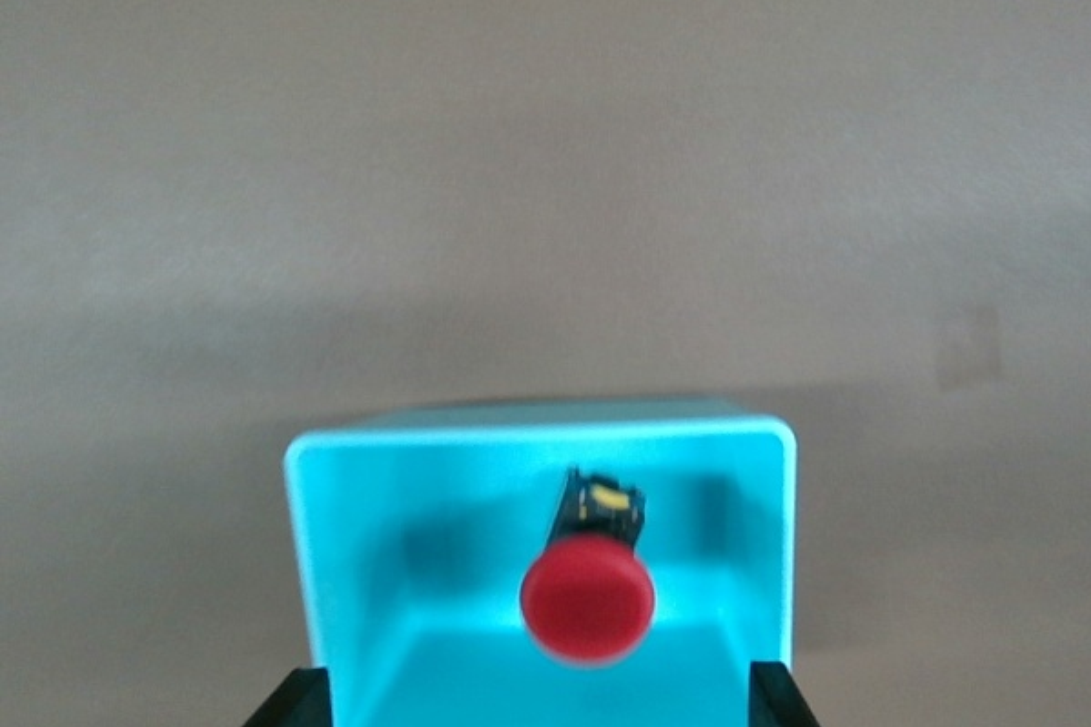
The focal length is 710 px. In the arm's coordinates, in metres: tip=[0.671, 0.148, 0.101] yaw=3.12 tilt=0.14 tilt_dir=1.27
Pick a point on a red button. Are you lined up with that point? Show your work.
Red button: at (585, 604)
Spot straight below the gripper: (557, 603)
Error right in the image ≈ 0.008 m
Error up in the image ≈ -0.001 m
Image right, in the arm's axes = (cos(yaw), sin(yaw)) = (cos(3.12), sin(3.12)) = (-1.000, 0.022)
Image up, in the arm's axes = (-sin(yaw), cos(yaw)) = (-0.022, -1.000)
Move = error right × image right + error up × image up = 0.008 × (-1.000, 0.022) + (-0.001) × (-0.022, -1.000) = (-0.008, 0.001) m
New position = tip + move = (0.671, 0.148) + (-0.008, 0.001) = (0.663, 0.149) m
Distance to move = √((-0.008)² + 0.001²) = 0.008 m
Lined up (within 0.02 m)? 0.008 < 0.02, so yes
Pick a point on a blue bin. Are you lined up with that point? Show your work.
Blue bin: at (323, 571)
Spot straight below the gripper: (557, 603)
Error right in the image ≈ -0.073 m
Error up in the image ≈ 0.002 m
Image right, in the arm's axes = (cos(yaw), sin(yaw)) = (cos(3.12), sin(3.12)) = (-1.000, 0.022)
Image up, in the arm's axes = (-sin(yaw), cos(yaw)) = (-0.022, -1.000)
Move = error right × image right + error up × image up = -0.073 × (-1.000, 0.022) + 0.002 × (-0.022, -1.000) = (0.073, -0.004) m
New position = tip + move = (0.671, 0.148) + (0.073, -0.004) = (0.744, 0.144) m
Distance to move = √(0.073² + (-0.004)²) = 0.073 m
Lined up (within 0.02 m)? 0.073 ≥ 0.02, so no
